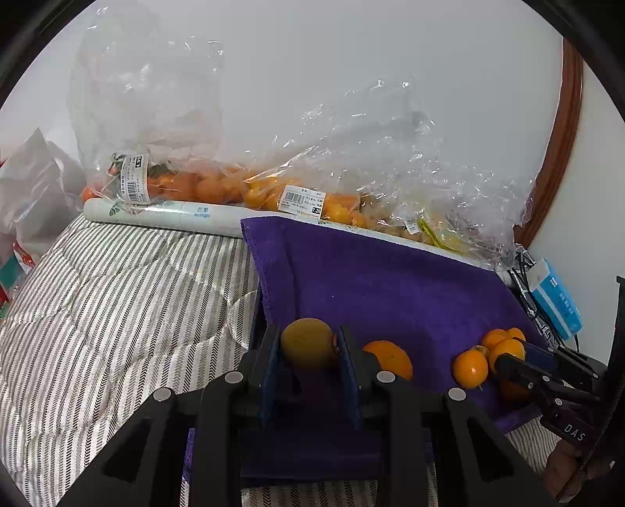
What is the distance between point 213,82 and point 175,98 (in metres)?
0.046

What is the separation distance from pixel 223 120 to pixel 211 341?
0.306 m

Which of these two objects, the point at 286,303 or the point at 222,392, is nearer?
the point at 222,392

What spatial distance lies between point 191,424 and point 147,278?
0.159 metres

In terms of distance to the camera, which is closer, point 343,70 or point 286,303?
point 286,303

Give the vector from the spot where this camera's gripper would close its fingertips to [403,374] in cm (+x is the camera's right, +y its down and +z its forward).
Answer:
(5.9, 3.0, 0.0)

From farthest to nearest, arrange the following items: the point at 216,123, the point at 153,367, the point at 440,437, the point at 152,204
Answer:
1. the point at 216,123
2. the point at 152,204
3. the point at 153,367
4. the point at 440,437

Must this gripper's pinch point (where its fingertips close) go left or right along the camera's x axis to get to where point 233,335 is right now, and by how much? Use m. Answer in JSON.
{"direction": "left", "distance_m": 0.054}

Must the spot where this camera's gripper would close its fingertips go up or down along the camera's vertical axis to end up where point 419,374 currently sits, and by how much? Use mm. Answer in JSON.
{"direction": "down", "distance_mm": 48}

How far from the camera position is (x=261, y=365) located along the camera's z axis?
3.43 inches

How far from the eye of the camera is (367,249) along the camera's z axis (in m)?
0.244

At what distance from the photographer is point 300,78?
26.2 cm

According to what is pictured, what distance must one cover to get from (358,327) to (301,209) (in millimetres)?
167

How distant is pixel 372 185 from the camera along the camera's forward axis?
332mm

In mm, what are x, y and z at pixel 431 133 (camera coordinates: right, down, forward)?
(216, -240, 330)

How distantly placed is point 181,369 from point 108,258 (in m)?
0.147

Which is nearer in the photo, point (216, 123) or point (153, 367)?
point (153, 367)

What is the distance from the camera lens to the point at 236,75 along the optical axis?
0.246m

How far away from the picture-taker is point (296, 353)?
0.108 m

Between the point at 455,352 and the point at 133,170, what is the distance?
0.368 meters

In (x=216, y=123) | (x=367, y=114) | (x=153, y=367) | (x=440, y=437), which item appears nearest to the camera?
(x=440, y=437)

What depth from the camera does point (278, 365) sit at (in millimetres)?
110

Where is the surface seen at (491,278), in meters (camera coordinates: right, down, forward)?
(0.264, 0.011, 0.274)

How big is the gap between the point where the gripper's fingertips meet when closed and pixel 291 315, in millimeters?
39

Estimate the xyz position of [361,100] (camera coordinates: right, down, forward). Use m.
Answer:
(0.079, -0.249, 0.280)

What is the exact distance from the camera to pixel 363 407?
0.070m

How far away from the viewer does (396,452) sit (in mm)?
45
